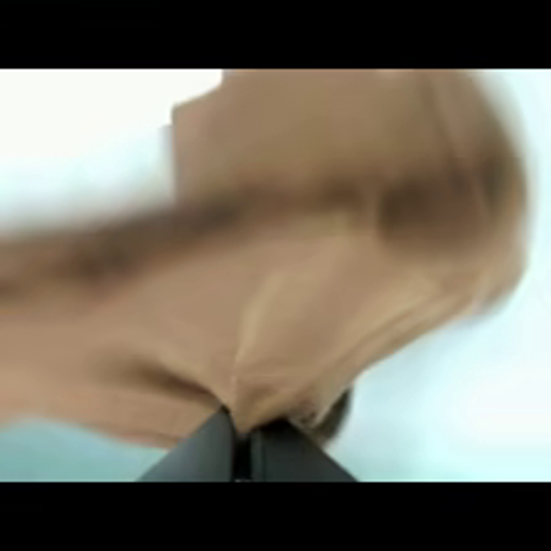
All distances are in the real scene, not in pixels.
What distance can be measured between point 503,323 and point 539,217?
0.072 meters

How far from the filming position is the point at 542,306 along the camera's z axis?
1.183 feet

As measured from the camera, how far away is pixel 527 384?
357 mm

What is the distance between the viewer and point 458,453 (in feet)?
1.204

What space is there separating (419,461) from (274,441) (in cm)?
25.5

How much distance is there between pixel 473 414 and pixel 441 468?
41 mm

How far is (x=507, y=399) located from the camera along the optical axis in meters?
0.360

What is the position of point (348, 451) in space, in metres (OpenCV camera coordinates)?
(0.077, 0.102, 0.397)

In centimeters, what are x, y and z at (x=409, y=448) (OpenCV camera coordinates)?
(11.5, 9.6, 38.0)

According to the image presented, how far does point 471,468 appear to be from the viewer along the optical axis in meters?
0.362

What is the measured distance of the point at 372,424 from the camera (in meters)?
0.393

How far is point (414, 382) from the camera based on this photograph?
38.6 cm

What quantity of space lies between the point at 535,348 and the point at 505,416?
1.87 inches

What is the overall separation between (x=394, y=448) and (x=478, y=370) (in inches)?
3.01

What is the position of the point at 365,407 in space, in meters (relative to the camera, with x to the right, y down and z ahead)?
(0.089, 0.071, 0.397)

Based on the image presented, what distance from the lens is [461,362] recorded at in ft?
1.234

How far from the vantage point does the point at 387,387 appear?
39.3 centimetres
